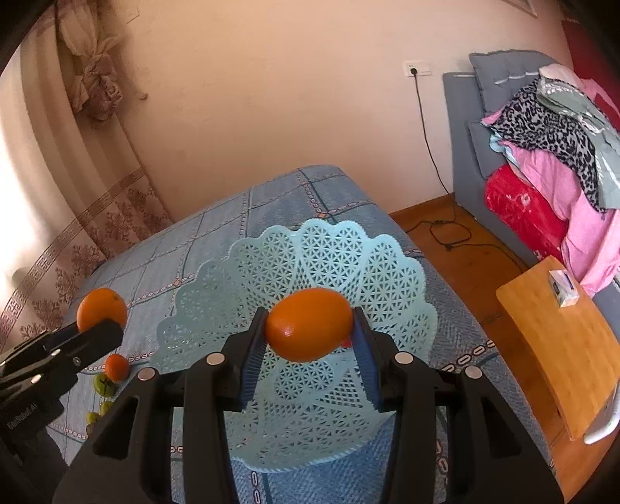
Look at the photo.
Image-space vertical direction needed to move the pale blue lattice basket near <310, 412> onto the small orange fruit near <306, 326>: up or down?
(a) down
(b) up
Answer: (b) up
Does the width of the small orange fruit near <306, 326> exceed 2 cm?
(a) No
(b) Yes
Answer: (b) Yes
